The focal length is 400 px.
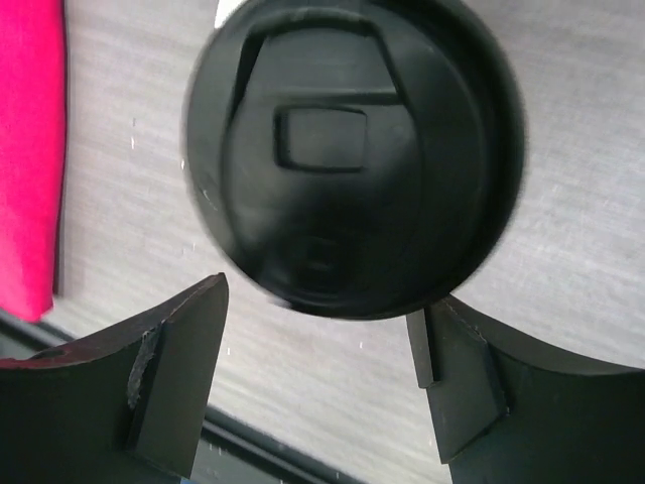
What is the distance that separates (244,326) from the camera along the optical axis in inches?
9.95

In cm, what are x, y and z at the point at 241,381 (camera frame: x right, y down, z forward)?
(-5.7, 9.7, 27.2)

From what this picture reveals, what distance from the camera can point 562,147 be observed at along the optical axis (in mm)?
162

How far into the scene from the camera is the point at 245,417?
11.22 inches

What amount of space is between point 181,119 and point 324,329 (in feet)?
0.467

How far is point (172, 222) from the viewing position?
0.240 metres

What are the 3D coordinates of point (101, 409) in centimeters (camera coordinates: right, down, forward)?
(-3.9, 2.9, 6.8)

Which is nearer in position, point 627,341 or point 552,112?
point 552,112

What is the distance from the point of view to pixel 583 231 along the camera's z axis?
6.75 inches

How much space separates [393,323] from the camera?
0.217 metres

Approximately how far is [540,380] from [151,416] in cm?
7.9

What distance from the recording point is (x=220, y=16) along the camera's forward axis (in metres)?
0.185

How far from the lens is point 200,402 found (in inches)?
4.78

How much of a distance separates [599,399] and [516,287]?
15.2 cm

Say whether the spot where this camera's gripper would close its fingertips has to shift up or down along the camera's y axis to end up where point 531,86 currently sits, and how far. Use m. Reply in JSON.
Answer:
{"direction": "up", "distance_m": 0.081}

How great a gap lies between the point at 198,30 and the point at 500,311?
204 mm

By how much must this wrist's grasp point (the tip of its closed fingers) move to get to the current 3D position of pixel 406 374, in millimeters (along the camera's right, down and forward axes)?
(50, 59, 78)

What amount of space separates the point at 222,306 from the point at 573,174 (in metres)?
0.153

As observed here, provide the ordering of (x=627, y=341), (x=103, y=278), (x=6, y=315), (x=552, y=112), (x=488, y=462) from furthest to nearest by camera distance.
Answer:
(x=6, y=315) → (x=103, y=278) → (x=627, y=341) → (x=552, y=112) → (x=488, y=462)

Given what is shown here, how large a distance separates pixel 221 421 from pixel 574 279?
25.8cm

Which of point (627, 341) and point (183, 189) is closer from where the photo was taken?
point (627, 341)

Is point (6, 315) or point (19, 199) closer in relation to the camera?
point (19, 199)

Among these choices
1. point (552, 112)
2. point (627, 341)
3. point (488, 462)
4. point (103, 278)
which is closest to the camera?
point (488, 462)

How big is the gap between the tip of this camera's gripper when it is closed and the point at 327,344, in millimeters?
98

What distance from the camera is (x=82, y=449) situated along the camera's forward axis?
0.217 ft

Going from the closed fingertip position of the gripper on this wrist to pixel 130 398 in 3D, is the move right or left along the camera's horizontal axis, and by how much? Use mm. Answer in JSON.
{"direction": "left", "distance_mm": 36}

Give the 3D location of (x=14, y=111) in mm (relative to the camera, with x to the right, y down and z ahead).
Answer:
(-175, -73, 220)
